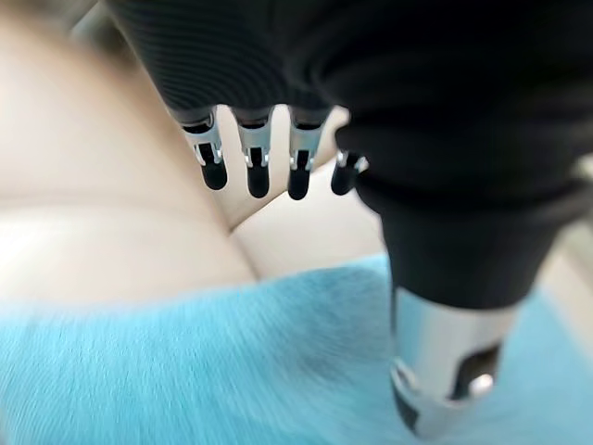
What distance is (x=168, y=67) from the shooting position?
0.251ft

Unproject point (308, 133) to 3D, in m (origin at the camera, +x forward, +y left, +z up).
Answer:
(0.150, -0.003, 0.055)

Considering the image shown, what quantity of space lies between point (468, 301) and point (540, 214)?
24mm

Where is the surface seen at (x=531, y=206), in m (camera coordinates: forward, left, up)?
(0.054, -0.042, 0.006)

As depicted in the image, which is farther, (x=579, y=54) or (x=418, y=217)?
(x=418, y=217)

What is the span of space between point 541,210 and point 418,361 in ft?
0.166

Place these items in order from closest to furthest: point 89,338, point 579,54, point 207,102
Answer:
point 579,54 < point 207,102 < point 89,338

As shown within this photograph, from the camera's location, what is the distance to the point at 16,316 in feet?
0.364

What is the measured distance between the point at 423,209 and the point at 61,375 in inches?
5.53

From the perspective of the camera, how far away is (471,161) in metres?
0.053

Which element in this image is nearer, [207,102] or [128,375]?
[207,102]

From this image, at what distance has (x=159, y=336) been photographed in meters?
0.141

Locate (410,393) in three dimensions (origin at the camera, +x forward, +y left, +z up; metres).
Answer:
(0.093, -0.034, -0.049)

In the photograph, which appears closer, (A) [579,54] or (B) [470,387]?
(A) [579,54]

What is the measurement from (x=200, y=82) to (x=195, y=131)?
1.80 inches

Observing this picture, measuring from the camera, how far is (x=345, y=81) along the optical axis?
0.060 meters

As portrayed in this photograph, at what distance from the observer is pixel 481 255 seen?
6.1 centimetres

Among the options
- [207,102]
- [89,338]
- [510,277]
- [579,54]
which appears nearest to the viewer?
[579,54]

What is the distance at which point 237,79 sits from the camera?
77 mm

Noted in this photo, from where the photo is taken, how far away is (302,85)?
2.84 inches

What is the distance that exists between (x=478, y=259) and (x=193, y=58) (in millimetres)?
81

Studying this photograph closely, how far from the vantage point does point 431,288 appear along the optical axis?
70 millimetres
